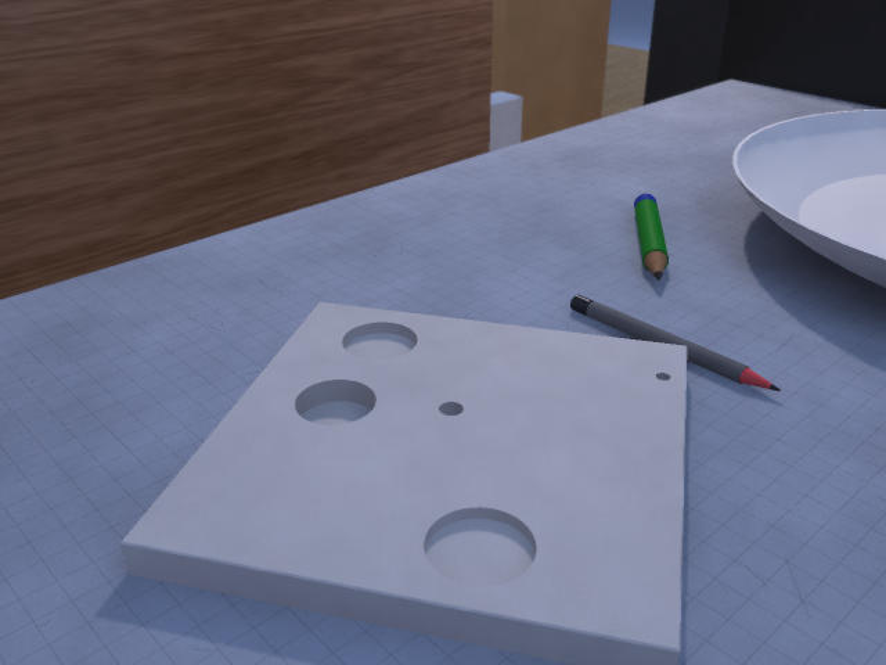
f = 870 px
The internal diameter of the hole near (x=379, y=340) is 1in.
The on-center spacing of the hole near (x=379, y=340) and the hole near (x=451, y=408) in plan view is 2in.
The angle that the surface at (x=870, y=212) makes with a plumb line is 90°.
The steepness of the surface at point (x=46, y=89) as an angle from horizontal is 90°.
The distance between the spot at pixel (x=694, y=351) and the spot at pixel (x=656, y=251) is 3in.
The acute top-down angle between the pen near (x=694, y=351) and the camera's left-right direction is 47°.
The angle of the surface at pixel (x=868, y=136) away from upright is 52°.
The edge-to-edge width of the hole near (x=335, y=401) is 1in.
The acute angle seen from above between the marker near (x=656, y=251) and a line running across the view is 82°.
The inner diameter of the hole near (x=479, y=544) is 1in.
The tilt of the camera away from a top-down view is 61°.
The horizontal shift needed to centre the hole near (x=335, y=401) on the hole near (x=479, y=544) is 3in.
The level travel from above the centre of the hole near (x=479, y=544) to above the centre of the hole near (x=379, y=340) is 4in.
